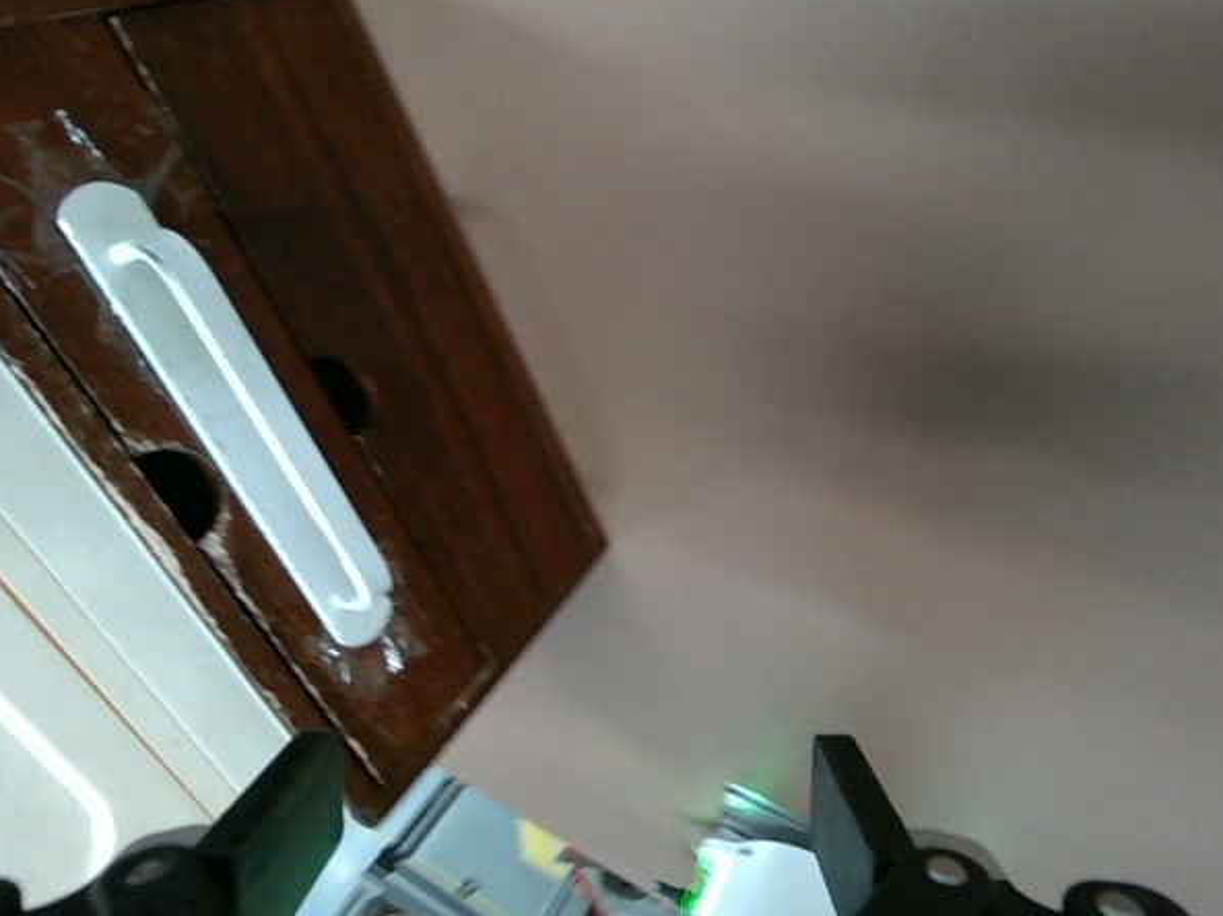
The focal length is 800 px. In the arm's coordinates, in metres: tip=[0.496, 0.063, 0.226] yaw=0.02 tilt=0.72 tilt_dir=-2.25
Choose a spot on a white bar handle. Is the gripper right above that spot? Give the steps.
White bar handle: at (223, 407)
Where the gripper would land: (880, 255)
Gap right in the image ≈ -0.206 m
Gap up in the image ≈ -0.043 m
Image right, in the arm's axes = (cos(yaw), sin(yaw)) = (cos(0.02), sin(0.02)) = (1.000, 0.020)
Image up, in the arm's axes = (-sin(yaw), cos(yaw)) = (-0.020, 1.000)
Move = gap right × image right + gap up × image up = -0.206 × (1.000, 0.020) + (-0.043) × (-0.020, 1.000) = (-0.205, -0.047) m
New position = tip + move = (0.496, 0.063) + (-0.205, -0.047) = (0.291, 0.016) m
Length of the move = √((-0.205)² + (-0.047)²) = 0.210 m
Lined up (within 0.02 m)? 0.210 ≥ 0.02, so no
